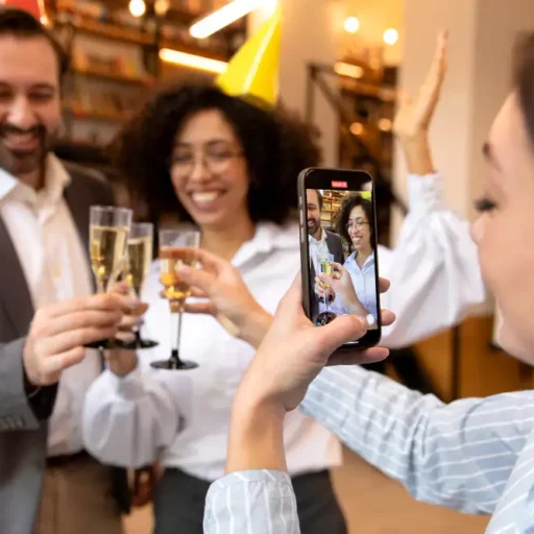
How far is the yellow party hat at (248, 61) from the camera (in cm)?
166.9
